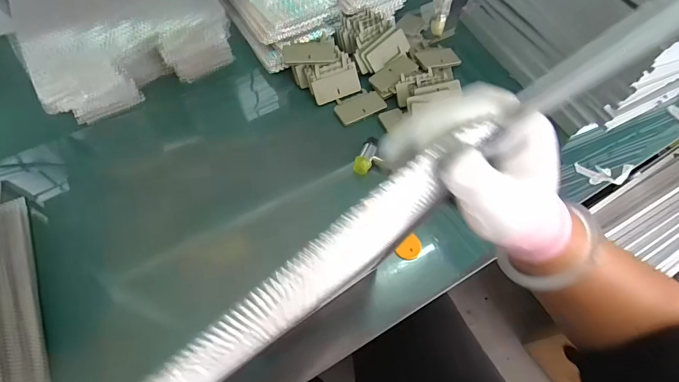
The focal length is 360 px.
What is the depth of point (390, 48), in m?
0.649
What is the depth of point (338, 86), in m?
0.628
